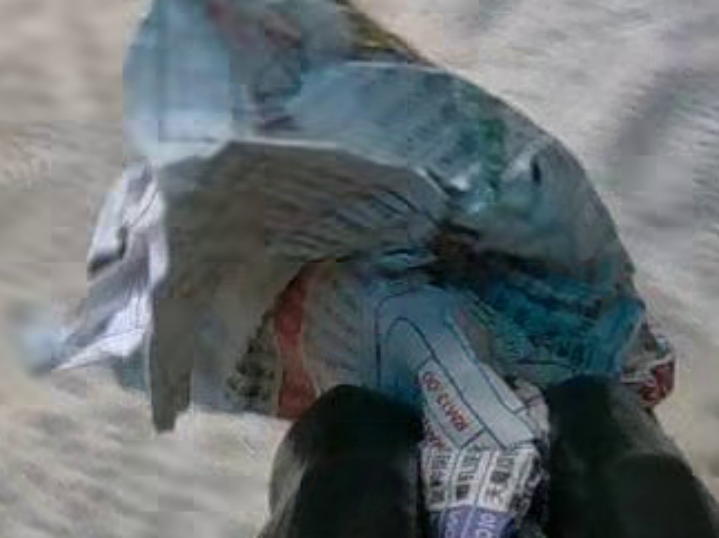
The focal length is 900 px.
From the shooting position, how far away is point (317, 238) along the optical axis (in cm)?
9.3

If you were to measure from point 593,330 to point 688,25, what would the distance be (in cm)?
17.6

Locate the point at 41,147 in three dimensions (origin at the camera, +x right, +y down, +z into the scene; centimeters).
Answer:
(-8.3, -3.1, 24.4)

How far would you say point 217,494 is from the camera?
14.6 cm

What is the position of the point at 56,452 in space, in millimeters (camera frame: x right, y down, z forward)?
(-53, 33, 159)

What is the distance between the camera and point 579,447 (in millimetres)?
71

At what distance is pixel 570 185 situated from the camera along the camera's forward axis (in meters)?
0.096

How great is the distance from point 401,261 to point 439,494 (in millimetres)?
29

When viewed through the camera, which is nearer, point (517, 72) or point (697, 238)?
point (697, 238)

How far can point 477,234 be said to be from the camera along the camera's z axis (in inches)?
3.60

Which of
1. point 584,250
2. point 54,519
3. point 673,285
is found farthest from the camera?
point 673,285

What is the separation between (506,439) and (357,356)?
24 mm

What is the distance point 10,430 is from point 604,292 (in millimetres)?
112

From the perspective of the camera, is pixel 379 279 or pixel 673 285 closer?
pixel 379 279

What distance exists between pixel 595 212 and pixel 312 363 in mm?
36

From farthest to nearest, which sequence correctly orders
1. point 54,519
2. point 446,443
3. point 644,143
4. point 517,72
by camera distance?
point 517,72
point 644,143
point 54,519
point 446,443

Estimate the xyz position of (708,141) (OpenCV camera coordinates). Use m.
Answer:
(0.081, -0.029, 0.209)

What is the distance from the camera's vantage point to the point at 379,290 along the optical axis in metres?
0.097

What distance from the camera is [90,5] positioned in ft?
1.044

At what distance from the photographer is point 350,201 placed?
0.289ft

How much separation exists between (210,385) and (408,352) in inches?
1.04

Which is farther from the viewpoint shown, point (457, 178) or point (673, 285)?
point (673, 285)

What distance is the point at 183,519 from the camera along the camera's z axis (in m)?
0.143
